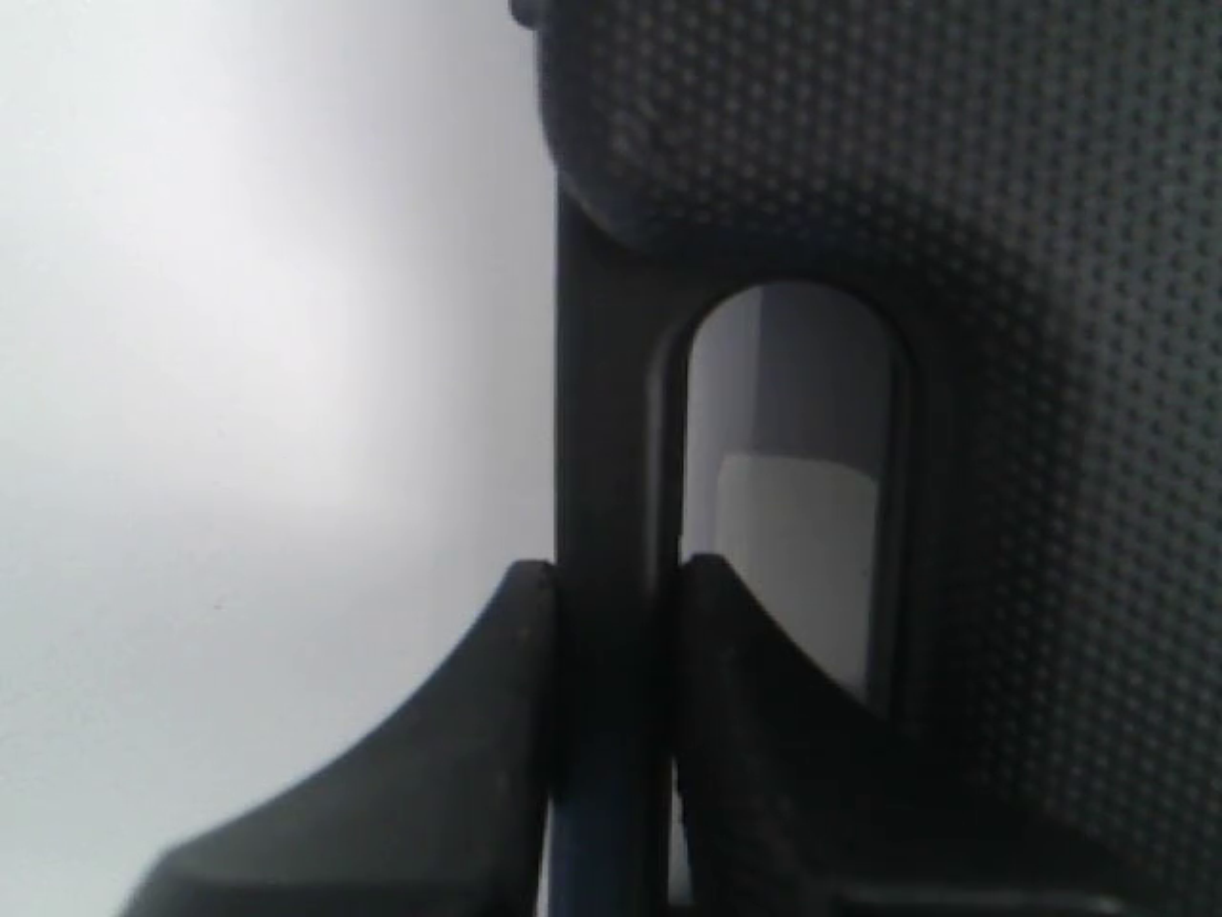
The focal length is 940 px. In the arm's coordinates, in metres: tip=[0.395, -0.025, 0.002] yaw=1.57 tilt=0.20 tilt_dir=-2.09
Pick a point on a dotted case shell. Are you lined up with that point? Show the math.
Dotted case shell: at (955, 230)
Spot straight below the gripper: (620, 666)
Offset right in the image ≈ 0.032 m
Offset up in the image ≈ 0.056 m
Image right, in the arm's axes = (cos(yaw), sin(yaw)) = (cos(1.57), sin(1.57)) = (0.001, 1.000)
Image up, in the arm's axes = (-sin(yaw), cos(yaw)) = (-1.000, 0.001)
Move = offset right · image right + offset up · image up = 0.032 · (0.001, 1.000) + 0.056 · (-1.000, 0.001) = (-0.056, 0.032) m
Target = tip + move = (0.395, -0.025) + (-0.056, 0.032) = (0.339, 0.007) m
Distance to move = √((-0.056)² + 0.032²) = 0.064 m
Lined up (within 0.02 m)? 0.064 ≥ 0.02, so no
